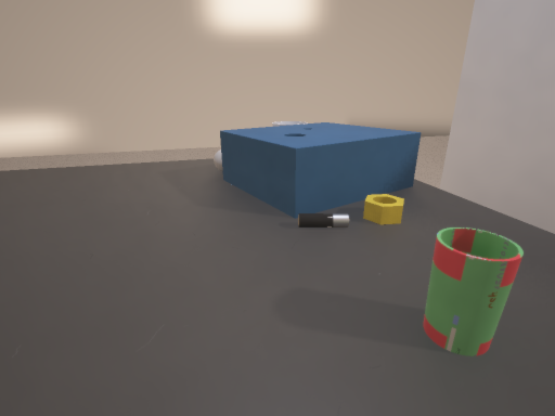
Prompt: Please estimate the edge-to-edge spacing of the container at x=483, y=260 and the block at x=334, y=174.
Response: about 17cm

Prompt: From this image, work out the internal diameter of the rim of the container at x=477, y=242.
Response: about 3cm

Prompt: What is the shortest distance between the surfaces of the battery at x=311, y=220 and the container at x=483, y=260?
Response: about 13cm

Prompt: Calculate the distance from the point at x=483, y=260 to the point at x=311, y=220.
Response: about 18cm

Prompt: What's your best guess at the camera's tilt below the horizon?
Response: about 21 degrees

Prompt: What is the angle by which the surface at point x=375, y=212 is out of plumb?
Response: about 0 degrees

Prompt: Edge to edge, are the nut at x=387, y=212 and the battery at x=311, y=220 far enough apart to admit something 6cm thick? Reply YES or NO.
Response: NO

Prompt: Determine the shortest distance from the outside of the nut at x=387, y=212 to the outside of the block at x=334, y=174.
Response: about 3cm

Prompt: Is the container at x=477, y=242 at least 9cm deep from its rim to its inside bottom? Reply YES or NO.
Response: NO

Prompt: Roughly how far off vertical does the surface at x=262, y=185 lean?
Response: about 0 degrees

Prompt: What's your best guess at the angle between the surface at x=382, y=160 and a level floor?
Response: about 90 degrees

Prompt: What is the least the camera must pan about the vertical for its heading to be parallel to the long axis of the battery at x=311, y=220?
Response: about 88 degrees

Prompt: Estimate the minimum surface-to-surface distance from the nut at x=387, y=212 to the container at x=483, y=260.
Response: about 13cm

